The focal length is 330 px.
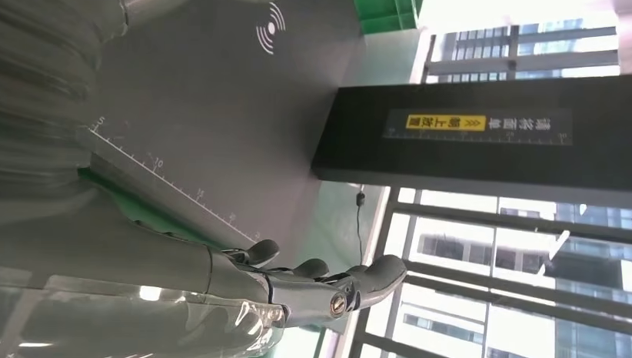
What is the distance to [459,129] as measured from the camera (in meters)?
0.393

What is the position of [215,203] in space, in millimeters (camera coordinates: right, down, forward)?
(-92, 23, 304)

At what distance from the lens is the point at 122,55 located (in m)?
0.218

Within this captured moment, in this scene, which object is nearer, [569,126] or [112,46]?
[112,46]

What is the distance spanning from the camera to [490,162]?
0.359m

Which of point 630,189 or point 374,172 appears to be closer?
point 630,189

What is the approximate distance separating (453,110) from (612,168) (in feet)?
0.546

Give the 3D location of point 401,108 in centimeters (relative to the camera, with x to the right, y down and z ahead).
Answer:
(11.3, -9.3, 43.8)

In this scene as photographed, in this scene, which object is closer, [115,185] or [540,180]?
[115,185]

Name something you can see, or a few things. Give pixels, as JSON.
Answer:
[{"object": "plate", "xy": [207, 95]}]

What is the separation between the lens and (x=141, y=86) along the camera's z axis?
0.760 ft

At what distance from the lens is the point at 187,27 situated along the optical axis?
0.261 meters

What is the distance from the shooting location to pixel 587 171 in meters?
0.319

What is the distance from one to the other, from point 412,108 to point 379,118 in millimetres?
44

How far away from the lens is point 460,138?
386 millimetres

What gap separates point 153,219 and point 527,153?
0.368m

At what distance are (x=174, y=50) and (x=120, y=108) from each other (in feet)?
0.210

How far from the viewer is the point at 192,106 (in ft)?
0.892
